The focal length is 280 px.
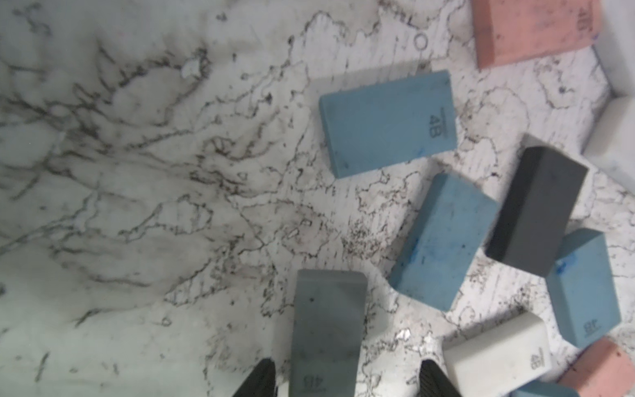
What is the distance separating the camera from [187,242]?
9.3cm

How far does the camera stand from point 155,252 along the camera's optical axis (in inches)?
3.65

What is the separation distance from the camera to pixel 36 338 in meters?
0.092

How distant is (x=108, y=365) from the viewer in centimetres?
9.5

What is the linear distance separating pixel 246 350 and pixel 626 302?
0.571 feet

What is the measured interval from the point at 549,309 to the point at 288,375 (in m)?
0.116

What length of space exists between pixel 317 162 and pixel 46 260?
87 millimetres

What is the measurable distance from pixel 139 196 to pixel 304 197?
5.0cm

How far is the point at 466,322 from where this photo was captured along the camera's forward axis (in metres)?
0.107

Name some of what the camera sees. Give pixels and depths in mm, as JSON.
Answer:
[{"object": "white eraser", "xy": [494, 359], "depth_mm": 100}, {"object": "blue eraser", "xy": [388, 123], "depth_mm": 86}, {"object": "black eraser", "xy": [537, 209], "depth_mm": 95}, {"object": "pink eraser", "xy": [533, 16], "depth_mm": 88}]

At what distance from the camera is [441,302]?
9.5cm

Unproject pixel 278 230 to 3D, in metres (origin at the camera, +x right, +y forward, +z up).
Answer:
(-0.013, 0.095, -0.011)

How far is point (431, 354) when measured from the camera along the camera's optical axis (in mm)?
107

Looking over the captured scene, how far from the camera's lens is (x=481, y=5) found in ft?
0.296

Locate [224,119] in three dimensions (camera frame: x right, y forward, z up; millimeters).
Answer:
(-28, 90, 23)
